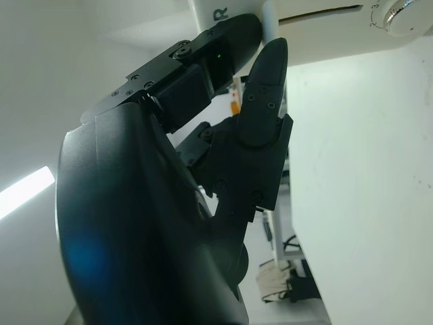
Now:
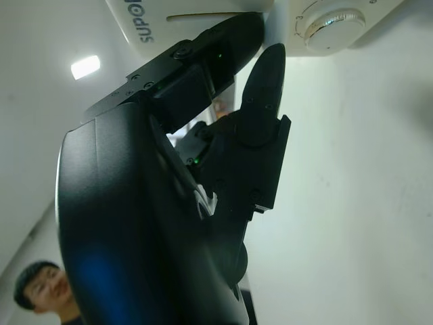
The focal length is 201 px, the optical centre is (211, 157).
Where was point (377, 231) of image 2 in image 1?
out of view
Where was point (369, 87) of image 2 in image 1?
out of view
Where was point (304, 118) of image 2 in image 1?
[417, 84]
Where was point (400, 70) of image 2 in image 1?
out of view
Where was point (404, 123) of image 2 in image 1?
out of view
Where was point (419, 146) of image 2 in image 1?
out of view
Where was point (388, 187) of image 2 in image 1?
out of view
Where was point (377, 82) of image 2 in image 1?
out of view
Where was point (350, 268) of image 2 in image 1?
out of view
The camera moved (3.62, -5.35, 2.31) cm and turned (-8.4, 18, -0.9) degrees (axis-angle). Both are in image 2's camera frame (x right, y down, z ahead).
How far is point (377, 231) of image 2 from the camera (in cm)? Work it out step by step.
Same point in image 1: out of view, so can't triangulate
Depth by eye ≈ 12.2 cm
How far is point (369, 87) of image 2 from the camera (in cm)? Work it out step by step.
Same point in image 1: out of view, so can't triangulate
Depth by eye ≈ 11.5 cm
